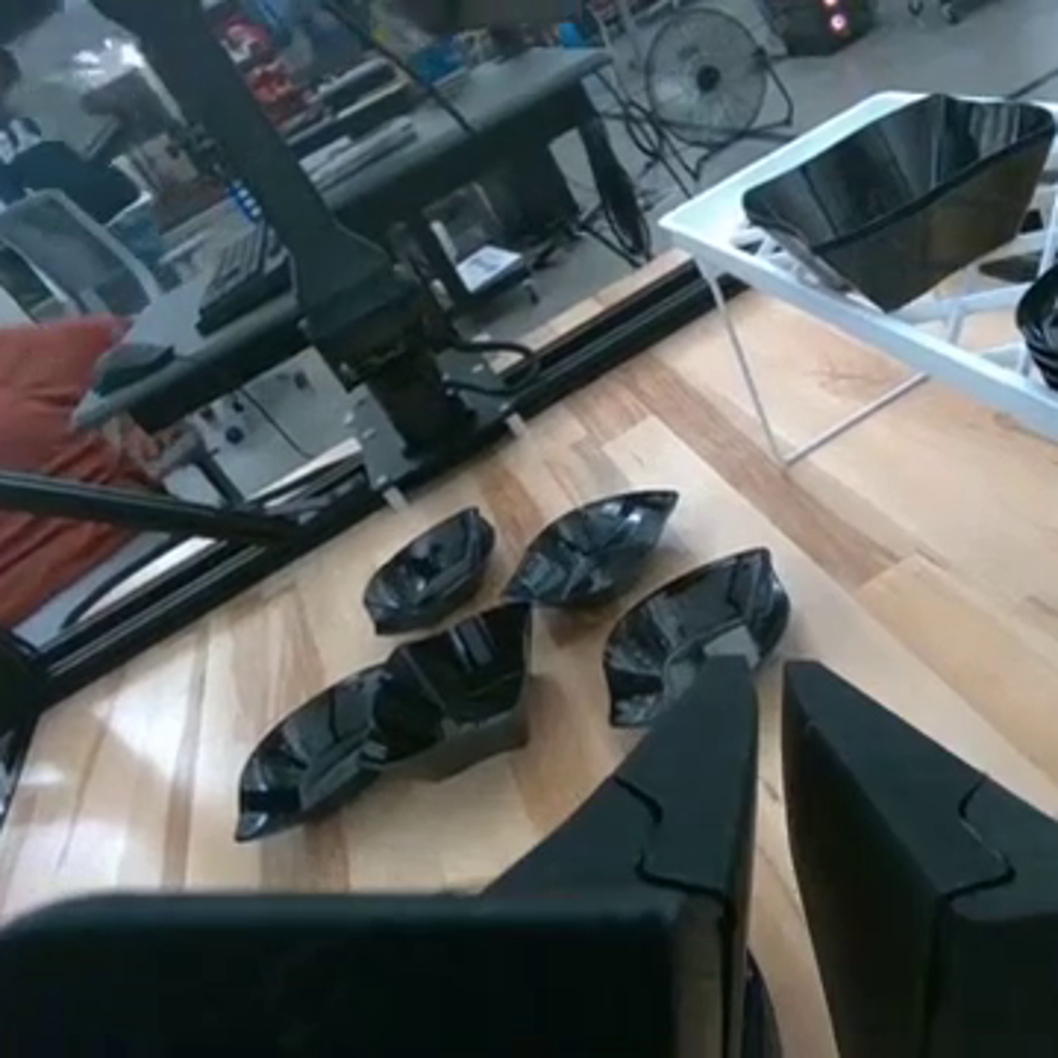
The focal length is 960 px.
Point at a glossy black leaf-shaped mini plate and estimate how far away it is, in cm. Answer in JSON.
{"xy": [712, 615], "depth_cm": 43.4}
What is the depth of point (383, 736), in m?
0.465
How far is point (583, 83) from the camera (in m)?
1.274
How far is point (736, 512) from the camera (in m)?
0.520
